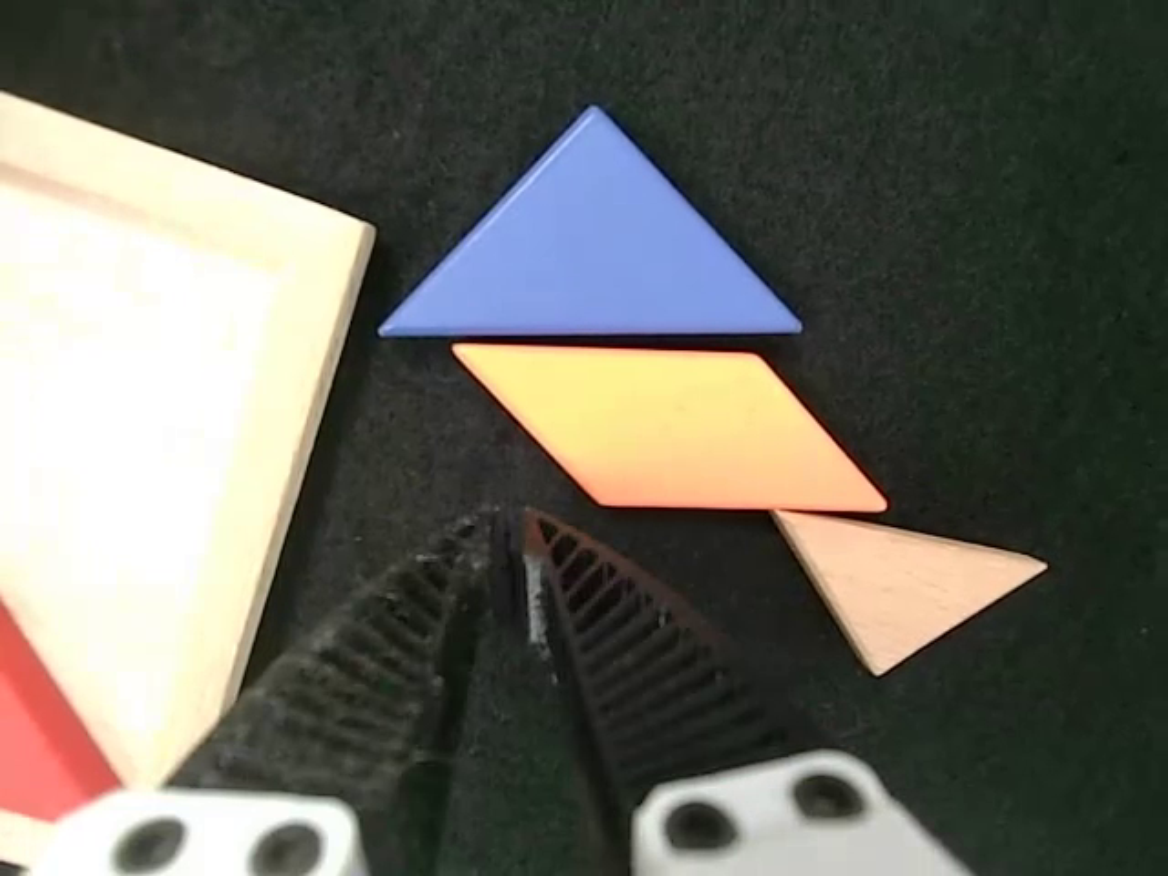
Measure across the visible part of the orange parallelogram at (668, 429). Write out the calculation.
Real span ≈ 2.6 cm
Edges: (666, 506), (672, 351)
Apparent span = √((672 - 666)² + (506 - 351)²) = 155 px
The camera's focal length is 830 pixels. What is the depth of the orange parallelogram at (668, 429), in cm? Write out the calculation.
Distance = focal length × real span / apparent span = 830 × 2.6 / 155 = 13.9 cm
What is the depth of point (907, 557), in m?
0.141
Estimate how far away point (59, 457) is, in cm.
13.7
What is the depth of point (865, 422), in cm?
14.5
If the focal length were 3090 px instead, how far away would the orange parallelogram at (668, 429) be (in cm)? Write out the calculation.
Distance = focal length × real span / apparent span = 3090 × 2.6 / 155 = 51.8 cm
